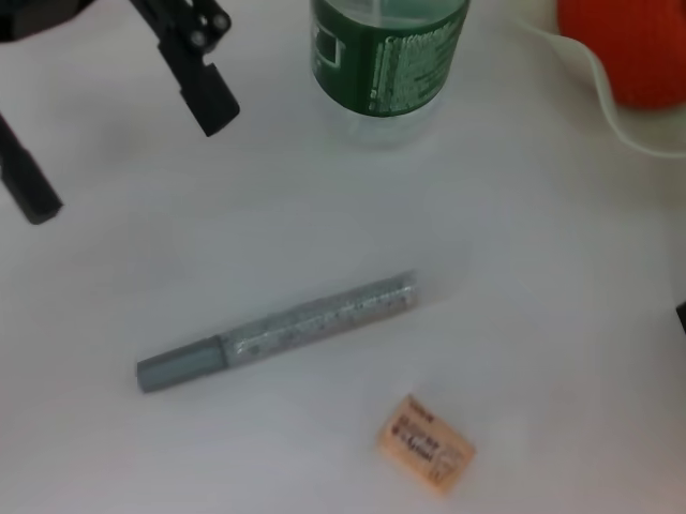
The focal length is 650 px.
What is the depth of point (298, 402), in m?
0.249
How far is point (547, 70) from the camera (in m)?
0.310
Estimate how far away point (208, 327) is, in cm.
25.8
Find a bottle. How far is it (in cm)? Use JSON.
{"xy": [382, 53], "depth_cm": 22.8}
